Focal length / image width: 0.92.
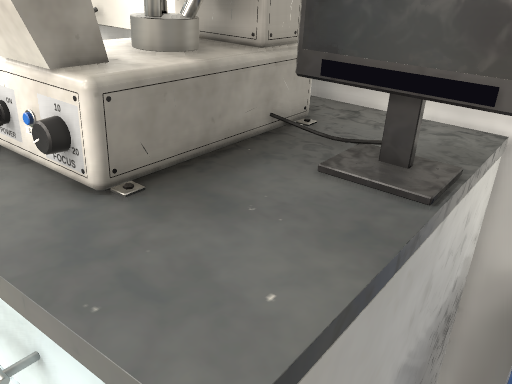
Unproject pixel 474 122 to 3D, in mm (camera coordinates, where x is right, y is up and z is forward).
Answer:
(362, 115, 779)

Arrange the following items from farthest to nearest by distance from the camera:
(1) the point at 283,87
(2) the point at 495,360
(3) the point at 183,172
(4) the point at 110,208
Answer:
1. (2) the point at 495,360
2. (1) the point at 283,87
3. (3) the point at 183,172
4. (4) the point at 110,208

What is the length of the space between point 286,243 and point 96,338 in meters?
0.181

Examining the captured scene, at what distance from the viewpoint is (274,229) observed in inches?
17.31

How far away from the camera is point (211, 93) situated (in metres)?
0.576

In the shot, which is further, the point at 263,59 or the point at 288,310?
the point at 263,59

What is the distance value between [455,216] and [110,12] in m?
0.989

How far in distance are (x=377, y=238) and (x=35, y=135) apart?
35.3cm

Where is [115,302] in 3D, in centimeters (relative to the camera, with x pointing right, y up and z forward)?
(-9.9, -7.8, 33.3)

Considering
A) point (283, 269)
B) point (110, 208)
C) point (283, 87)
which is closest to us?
point (283, 269)

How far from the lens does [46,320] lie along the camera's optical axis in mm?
325

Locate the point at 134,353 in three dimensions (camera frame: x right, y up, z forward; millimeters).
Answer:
(-75, -99, 289)

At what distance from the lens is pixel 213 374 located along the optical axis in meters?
0.277

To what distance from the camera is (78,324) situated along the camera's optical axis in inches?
12.22

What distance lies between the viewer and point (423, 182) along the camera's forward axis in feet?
1.756

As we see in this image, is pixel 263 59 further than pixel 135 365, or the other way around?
pixel 263 59

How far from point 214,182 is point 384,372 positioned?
280mm

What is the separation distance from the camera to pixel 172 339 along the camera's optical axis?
302 mm

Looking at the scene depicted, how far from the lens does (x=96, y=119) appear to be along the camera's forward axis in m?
0.457

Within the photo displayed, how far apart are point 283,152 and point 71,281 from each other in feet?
1.155

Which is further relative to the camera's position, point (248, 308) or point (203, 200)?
point (203, 200)

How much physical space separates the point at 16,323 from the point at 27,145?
0.213m

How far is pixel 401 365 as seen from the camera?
583mm
